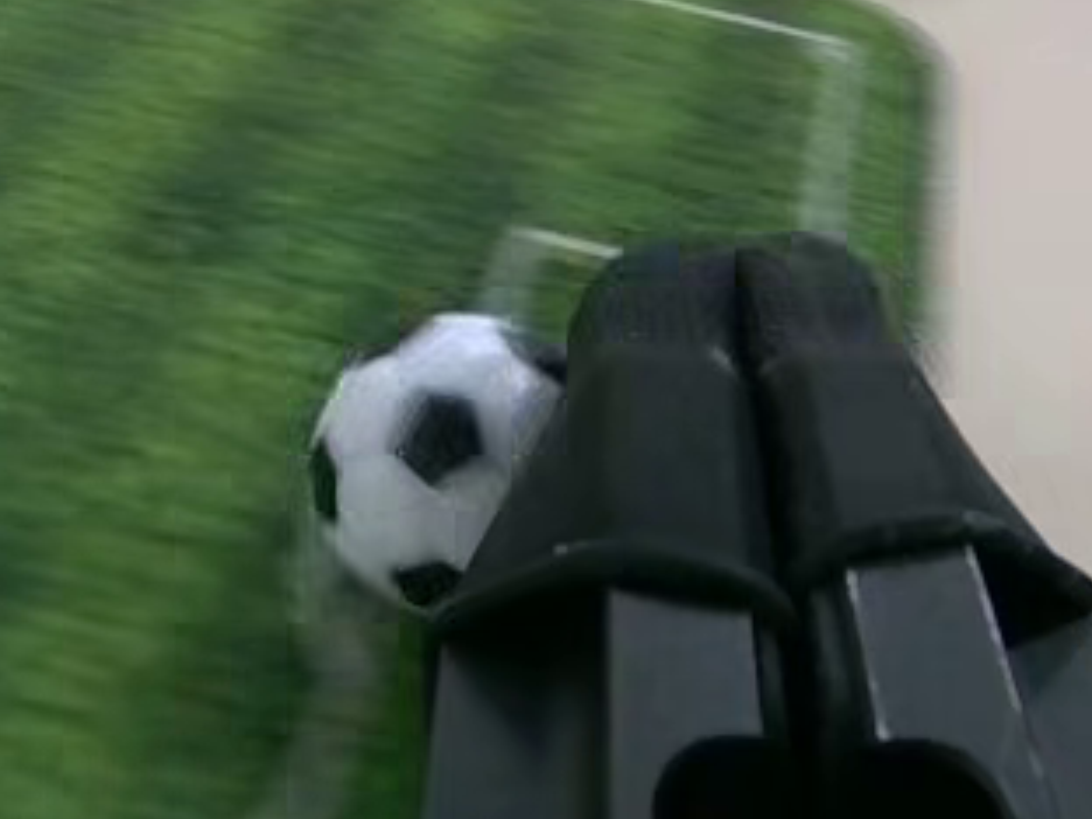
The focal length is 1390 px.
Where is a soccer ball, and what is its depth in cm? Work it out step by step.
Location: (425, 432)
Opposite edges: (351, 572), (484, 318)
Apparent size = sqrt((484 - 351)^2 + (572 - 318)^2) = 287 px
Physical size: about 2.3 cm
Distance from the camera = focal length * physical size / apparent size = 1390 * 2.3 / 287 = 11.1 cm
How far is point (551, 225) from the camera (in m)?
0.150
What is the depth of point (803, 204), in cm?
15.8
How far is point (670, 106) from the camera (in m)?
0.170
